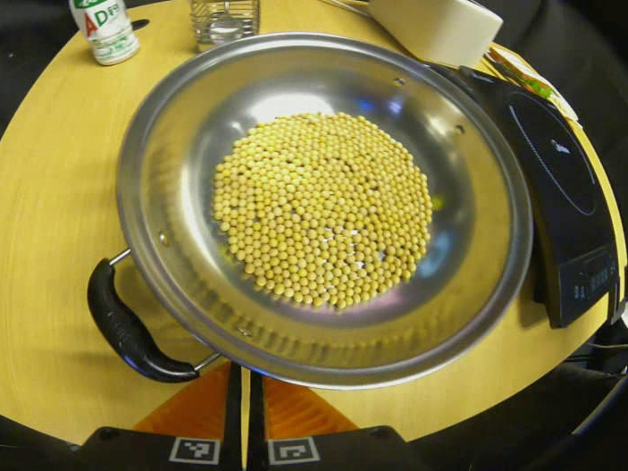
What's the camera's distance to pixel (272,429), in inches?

3.0

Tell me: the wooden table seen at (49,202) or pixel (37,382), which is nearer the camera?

pixel (37,382)

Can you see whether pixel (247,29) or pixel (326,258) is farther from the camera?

pixel (247,29)

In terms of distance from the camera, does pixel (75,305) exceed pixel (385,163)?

no

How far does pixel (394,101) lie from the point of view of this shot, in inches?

9.0

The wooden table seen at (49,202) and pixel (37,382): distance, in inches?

7.3

